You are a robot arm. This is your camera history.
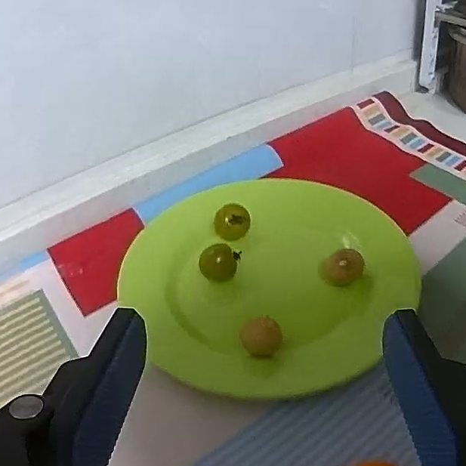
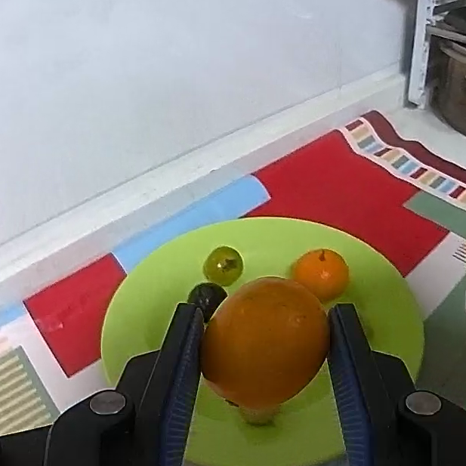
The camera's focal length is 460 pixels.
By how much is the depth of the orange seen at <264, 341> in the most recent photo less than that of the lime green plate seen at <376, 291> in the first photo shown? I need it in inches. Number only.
8.6
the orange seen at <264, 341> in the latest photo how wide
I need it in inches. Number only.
1.4
